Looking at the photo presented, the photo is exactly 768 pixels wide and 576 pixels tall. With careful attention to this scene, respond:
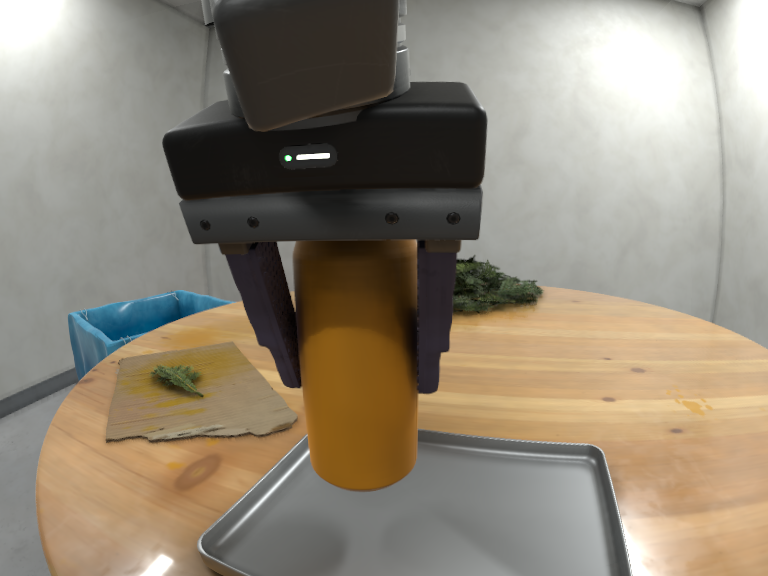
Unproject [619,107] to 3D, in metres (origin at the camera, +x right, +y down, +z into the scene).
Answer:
(1.762, -1.350, 2.346)

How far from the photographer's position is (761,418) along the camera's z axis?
28.3 centimetres

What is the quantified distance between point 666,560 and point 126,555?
356 mm

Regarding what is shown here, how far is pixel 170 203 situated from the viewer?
9.439 ft

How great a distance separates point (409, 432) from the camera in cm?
20.9

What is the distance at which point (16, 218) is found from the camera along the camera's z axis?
4.985ft

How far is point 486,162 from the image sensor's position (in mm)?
2681

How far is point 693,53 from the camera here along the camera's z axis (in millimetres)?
2056

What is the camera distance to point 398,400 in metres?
0.20

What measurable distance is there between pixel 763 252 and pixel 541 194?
173.0 centimetres

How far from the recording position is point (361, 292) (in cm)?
17.9

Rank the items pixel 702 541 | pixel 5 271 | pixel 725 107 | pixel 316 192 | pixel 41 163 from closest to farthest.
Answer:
pixel 316 192 < pixel 702 541 < pixel 5 271 < pixel 41 163 < pixel 725 107

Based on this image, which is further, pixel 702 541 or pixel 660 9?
pixel 660 9

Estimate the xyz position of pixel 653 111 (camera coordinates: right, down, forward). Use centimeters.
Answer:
(205.2, -134.4, 227.6)

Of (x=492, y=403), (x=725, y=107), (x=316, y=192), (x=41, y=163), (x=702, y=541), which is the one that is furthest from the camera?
(x=725, y=107)

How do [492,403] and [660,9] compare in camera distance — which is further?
[660,9]

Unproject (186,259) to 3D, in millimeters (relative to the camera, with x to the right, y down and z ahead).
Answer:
(-1731, -250, 3130)

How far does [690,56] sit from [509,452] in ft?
11.70

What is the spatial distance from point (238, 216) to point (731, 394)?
0.57 meters

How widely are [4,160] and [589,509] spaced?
270.4cm

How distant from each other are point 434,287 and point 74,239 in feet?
8.97

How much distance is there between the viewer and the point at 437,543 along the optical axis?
0.22 m

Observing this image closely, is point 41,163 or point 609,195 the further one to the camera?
point 609,195
